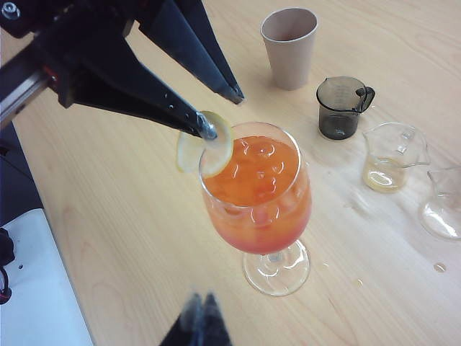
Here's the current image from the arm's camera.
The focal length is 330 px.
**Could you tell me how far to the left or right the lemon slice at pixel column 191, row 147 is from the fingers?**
left: 0.9 inches

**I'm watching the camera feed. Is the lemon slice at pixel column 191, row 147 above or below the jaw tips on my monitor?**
above

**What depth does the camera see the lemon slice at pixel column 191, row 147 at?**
about 8.4 inches

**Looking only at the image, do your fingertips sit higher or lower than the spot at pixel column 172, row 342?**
higher

